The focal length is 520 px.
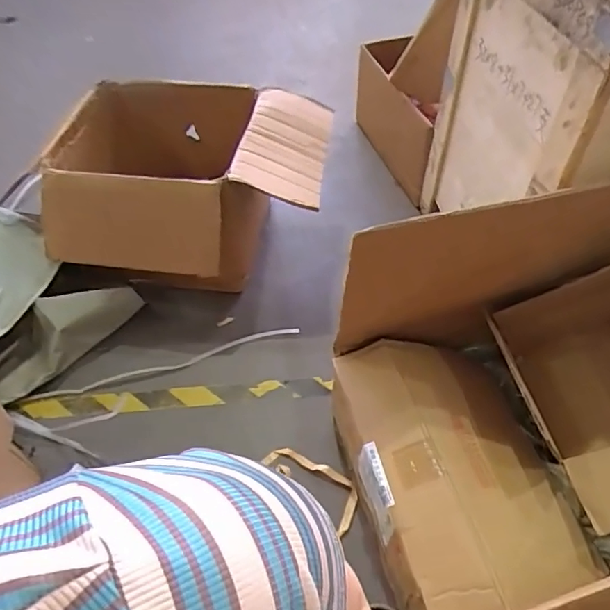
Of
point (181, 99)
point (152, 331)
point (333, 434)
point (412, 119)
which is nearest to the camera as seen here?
point (333, 434)

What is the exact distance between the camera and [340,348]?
920 mm

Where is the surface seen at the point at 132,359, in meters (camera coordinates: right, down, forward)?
(-0.386, 0.122, 1.169)

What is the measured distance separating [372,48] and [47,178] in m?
1.179

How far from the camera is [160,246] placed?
1.069 m

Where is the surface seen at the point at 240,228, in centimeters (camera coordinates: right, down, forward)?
(-13.9, -16.4, 111.6)

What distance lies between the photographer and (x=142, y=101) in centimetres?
140.6

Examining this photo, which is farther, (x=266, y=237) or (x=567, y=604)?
(x=266, y=237)

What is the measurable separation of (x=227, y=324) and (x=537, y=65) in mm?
821

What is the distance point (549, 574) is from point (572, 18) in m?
0.779

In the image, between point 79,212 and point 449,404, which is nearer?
point 449,404

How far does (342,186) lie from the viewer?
147.5cm

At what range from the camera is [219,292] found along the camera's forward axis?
1314 millimetres

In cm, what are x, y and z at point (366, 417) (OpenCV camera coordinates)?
(10.0, 18.3, 85.1)

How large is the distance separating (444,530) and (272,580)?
59.6 cm

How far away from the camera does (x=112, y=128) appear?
1.462 meters

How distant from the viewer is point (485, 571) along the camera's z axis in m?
0.664

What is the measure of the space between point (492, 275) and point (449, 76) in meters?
0.664

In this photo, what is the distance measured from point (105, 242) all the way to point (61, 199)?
0.384 ft

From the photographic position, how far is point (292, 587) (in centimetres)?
18.9

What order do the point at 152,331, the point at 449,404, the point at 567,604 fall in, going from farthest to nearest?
the point at 152,331, the point at 449,404, the point at 567,604

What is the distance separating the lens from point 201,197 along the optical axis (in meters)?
1.034
